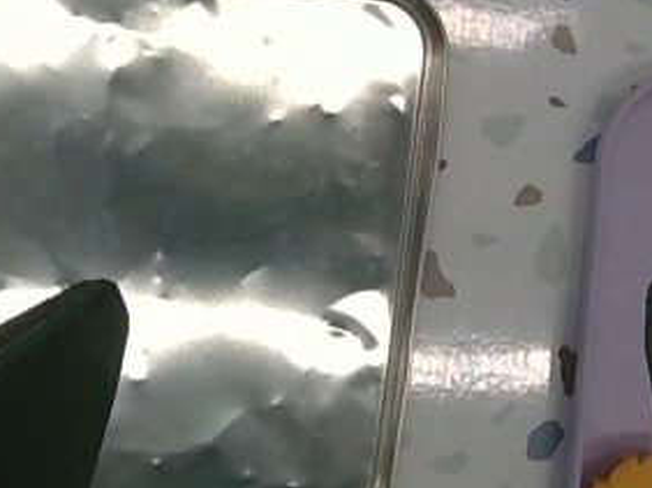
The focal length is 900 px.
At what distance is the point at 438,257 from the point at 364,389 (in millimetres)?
50

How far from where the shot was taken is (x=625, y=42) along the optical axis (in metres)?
0.302

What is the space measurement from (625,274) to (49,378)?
23.3 cm

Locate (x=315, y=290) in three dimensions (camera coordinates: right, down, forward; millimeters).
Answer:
(-3, 15, 302)

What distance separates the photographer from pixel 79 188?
291mm

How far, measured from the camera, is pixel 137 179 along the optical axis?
0.293 m

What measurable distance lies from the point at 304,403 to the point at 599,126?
0.138 metres

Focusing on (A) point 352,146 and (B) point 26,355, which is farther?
(A) point 352,146

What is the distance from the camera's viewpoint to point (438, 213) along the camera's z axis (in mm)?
305

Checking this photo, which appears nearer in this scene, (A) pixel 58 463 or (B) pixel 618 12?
(A) pixel 58 463

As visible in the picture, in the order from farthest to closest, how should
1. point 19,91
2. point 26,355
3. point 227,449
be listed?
1. point 227,449
2. point 19,91
3. point 26,355

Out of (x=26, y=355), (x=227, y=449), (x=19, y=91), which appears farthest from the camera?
(x=227, y=449)

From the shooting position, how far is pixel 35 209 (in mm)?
291

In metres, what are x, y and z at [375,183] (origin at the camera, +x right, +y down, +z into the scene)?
(0.017, -0.020, 0.298)

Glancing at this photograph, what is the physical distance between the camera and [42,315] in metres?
0.128

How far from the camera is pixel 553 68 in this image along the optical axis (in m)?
0.301

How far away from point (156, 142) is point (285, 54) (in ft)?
0.163

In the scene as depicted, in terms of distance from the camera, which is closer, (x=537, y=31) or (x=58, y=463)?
(x=58, y=463)

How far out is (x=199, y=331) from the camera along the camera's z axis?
0.300 m

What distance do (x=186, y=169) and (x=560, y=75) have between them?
13.0 centimetres

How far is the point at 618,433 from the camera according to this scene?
317 mm

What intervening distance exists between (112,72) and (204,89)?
2.9cm

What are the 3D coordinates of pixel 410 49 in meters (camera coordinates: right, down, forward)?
(0.028, -0.065, 0.294)
